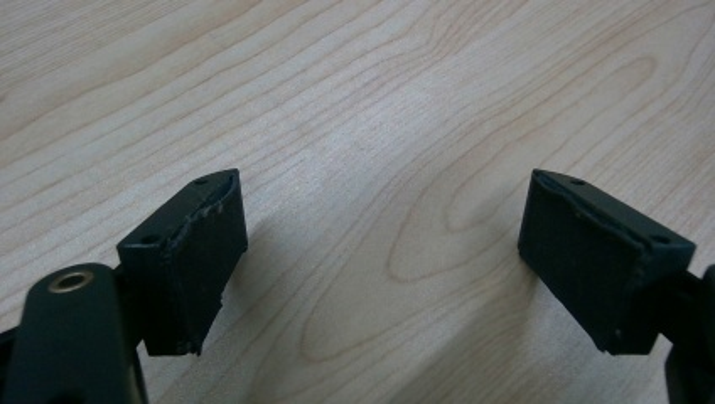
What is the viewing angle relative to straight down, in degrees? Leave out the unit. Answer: 24
